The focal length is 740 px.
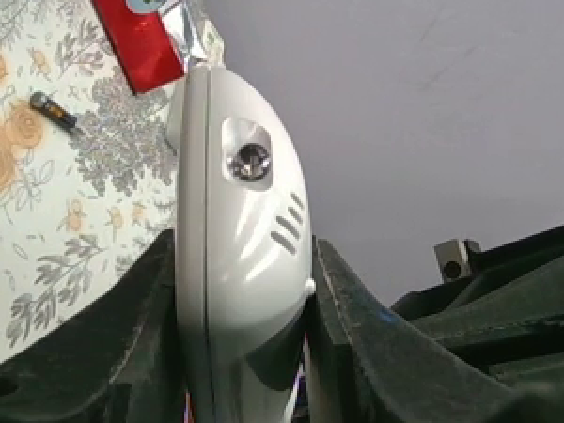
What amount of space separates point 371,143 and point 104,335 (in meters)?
0.700

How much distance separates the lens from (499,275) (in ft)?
0.673

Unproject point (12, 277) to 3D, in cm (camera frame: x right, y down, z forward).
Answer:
(-14.7, 3.6, 40.0)

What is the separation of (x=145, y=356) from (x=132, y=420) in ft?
0.039

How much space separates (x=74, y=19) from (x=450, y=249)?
0.357 metres

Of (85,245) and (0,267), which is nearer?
(0,267)

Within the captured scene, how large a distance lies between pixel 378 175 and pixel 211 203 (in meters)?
0.699

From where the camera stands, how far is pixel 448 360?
0.086 m

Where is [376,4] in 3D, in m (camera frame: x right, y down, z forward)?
(0.094, -0.206, 0.725)

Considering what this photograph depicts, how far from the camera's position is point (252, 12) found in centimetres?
75.9

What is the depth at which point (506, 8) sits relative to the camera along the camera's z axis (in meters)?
0.696

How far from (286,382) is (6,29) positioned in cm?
38.0

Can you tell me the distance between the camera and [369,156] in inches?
30.85

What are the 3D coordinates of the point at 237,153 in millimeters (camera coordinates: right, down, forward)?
(-6, -8, 103)

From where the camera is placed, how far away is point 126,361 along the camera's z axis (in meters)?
0.084

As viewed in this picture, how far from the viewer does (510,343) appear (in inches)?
7.88

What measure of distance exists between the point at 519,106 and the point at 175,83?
0.340 metres

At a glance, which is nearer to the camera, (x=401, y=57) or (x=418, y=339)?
(x=418, y=339)

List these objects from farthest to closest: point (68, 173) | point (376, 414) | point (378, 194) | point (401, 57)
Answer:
point (378, 194) > point (401, 57) > point (68, 173) > point (376, 414)

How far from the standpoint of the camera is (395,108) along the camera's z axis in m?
0.758

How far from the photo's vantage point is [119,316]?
3.87 inches

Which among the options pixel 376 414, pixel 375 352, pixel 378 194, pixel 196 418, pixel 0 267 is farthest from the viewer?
pixel 378 194

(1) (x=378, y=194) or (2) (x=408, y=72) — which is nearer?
(2) (x=408, y=72)
